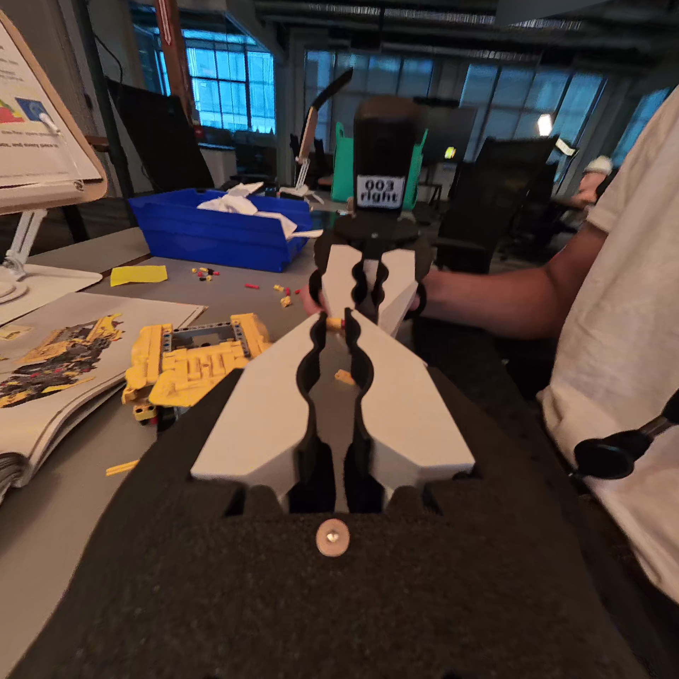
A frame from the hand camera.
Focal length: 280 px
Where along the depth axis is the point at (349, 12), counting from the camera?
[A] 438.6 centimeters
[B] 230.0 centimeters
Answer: A
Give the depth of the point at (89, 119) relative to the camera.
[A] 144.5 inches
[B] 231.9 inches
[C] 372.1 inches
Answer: A
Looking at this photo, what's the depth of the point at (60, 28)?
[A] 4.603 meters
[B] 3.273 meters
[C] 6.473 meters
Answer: B
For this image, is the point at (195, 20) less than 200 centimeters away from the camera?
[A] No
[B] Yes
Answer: A
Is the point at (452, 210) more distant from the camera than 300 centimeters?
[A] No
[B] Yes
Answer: A
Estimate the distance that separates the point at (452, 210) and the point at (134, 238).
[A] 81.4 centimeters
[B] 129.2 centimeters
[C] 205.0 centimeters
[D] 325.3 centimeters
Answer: B
